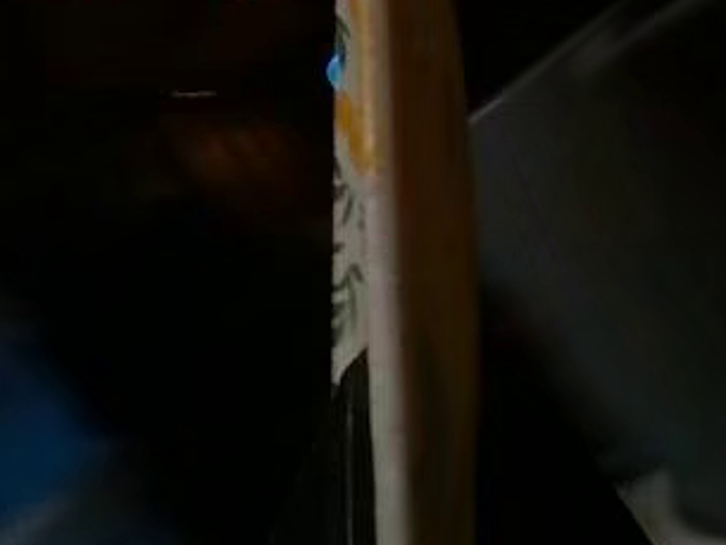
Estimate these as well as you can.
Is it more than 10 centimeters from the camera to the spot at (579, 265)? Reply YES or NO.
YES
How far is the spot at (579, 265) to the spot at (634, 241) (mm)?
~22 millimeters
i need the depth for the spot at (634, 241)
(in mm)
~358 millimeters
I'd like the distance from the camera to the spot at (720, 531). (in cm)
~37.7 centimeters
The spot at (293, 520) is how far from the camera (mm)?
~73 millimeters
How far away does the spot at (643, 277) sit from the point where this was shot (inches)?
~14.2 inches
